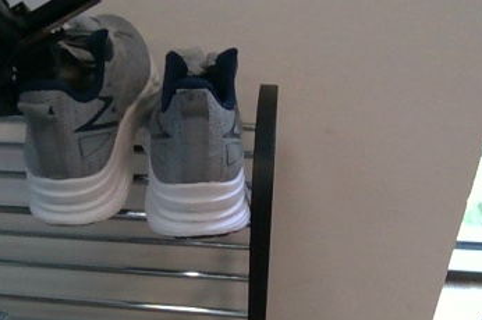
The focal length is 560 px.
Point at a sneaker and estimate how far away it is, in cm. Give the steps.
Pixel: (195, 196)
Edge pixels: (147, 147), (240, 139)
Size in pixels = sqrt((240 - 147)^2 + (147 - 139)^2) = 93 px
Physical size ≈ 6.9 cm
Distance from the camera = focal length * physical size / size in pixels = 560 * 6.9 / 93 = 41.5 cm
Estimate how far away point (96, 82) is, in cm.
37.2
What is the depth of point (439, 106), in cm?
59.7
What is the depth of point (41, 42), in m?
0.351
